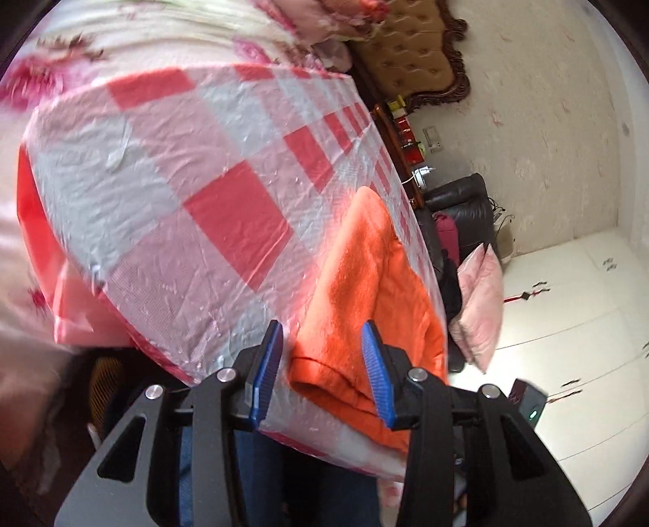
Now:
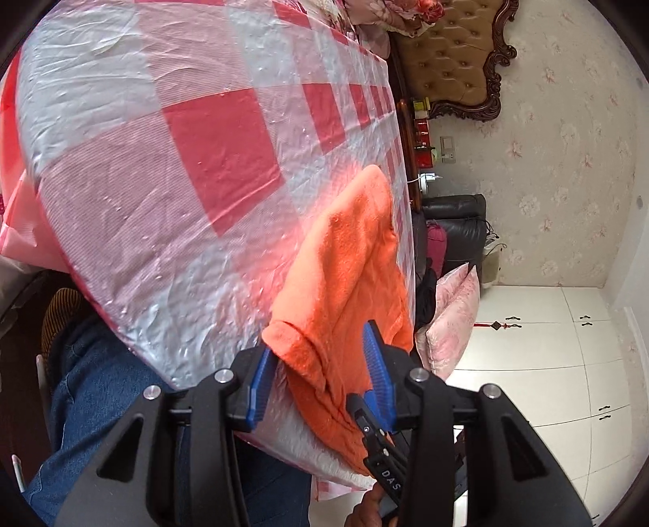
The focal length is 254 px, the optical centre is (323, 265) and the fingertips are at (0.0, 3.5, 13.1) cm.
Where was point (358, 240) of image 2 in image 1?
[367, 262]
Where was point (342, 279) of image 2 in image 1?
[363, 300]
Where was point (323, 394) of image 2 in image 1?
[360, 404]
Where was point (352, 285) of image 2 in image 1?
[373, 302]
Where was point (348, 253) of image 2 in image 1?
[361, 277]
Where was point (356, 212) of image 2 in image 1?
[360, 238]
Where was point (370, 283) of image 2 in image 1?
[388, 294]
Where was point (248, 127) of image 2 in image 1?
[252, 195]
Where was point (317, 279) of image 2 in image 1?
[332, 311]
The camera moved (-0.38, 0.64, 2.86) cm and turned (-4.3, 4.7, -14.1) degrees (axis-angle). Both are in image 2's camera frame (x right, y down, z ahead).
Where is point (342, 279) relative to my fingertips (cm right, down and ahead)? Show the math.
In image 1: (363, 300)
Lens distortion: small
With the camera's turn undone = (363, 300) rotated by (4.3, -4.7, 14.1) degrees = (335, 287)
Shift in y = 287 - 279 = 8 px, too small to triangulate
Depth: about 19.0 cm
Right of the camera = (x - centre x) * depth / focal length = (342 - 323) * 19.0 / 254 = 1.4 cm
Down from the camera = (y - centre y) * depth / focal length = (279 - 265) * 19.0 / 254 = 1.0 cm
From the fingertips = (right, down, depth) - fingertips = (1.4, 1.0, 19.0) - (0.0, 3.5, 13.1) = (1.4, -2.5, 5.9) cm
Between the fingers? no
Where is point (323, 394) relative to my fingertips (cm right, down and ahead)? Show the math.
In image 1: (360, 404)
Lens distortion: too large to triangulate
Depth: about 16.3 cm
Right of the camera: about 0.0 cm
Down from the camera: about 9.1 cm
From the fingertips = (right, down, depth) - fingertips = (0.0, 9.1, 16.3) - (0.0, 3.5, 13.1) = (0.0, 5.6, 3.2) cm
Between the fingers? no
